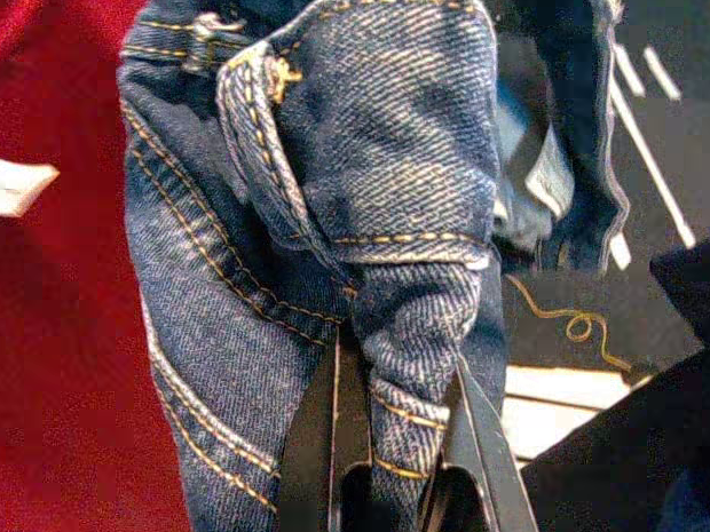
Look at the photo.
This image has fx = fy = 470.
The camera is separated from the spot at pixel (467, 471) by 0.069 meters.
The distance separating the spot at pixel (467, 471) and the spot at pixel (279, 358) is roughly 0.052 meters.
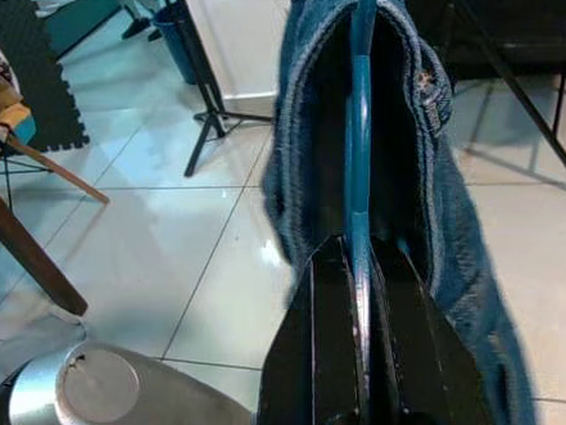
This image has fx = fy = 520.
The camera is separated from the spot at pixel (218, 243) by 1.354 meters.
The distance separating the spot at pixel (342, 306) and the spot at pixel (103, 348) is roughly 0.323 meters.
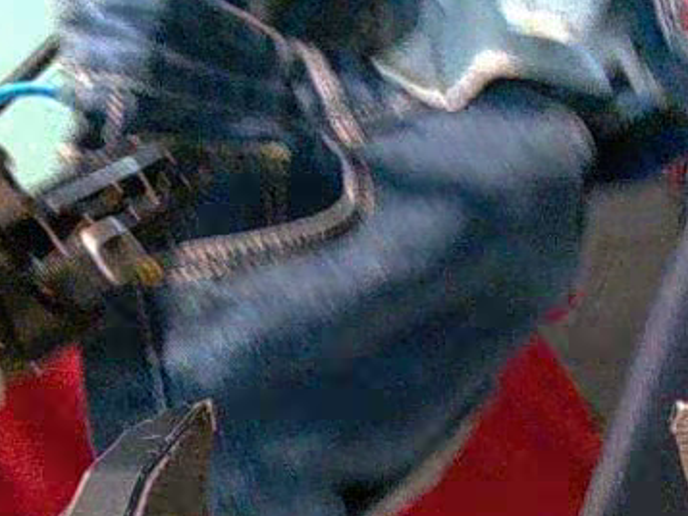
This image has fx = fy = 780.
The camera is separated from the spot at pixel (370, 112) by 0.336 meters.
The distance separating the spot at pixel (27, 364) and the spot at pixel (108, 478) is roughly 0.155 meters.
